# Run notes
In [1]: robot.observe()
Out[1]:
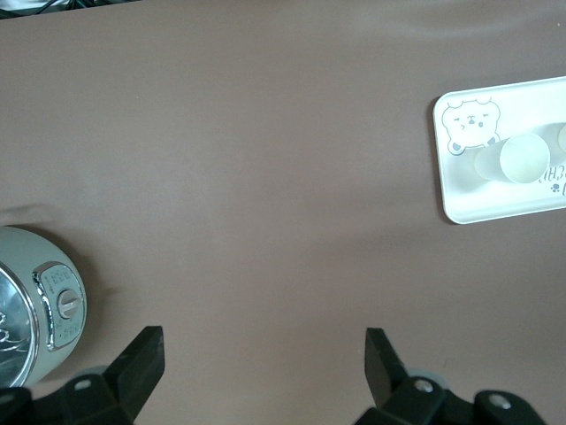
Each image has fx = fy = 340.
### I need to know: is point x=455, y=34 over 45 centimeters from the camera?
Yep.

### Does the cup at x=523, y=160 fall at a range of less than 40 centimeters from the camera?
Nope.

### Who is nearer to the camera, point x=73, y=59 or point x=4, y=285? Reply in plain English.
Point x=4, y=285 is in front.

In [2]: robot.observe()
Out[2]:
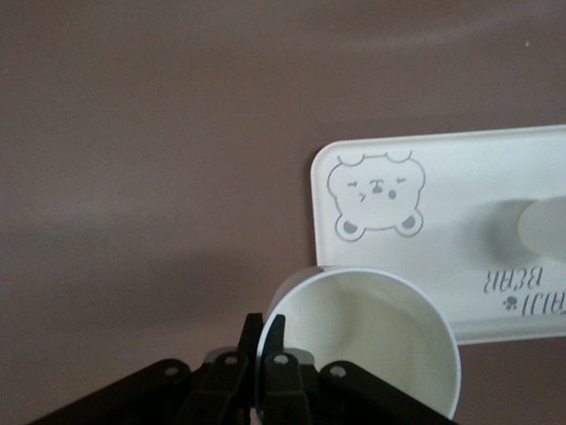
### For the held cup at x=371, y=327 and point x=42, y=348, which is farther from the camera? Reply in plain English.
point x=42, y=348

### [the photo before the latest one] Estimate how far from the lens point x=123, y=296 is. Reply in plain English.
It's about 57 centimeters away.

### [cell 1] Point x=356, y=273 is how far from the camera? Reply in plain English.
Around 59 centimeters.

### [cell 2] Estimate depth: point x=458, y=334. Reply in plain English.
37 centimeters from the camera.

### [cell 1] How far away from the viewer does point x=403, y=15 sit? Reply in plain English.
It's 56 centimeters away.

